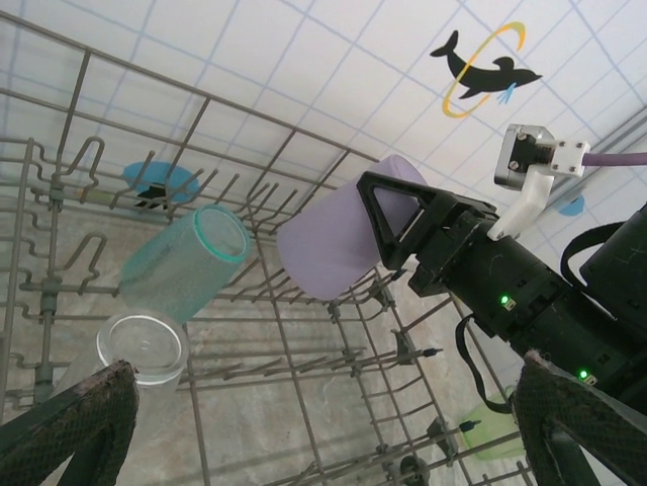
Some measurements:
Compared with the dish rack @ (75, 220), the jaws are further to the right in the image.
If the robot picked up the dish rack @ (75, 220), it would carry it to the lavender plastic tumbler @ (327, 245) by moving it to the right in the frame.
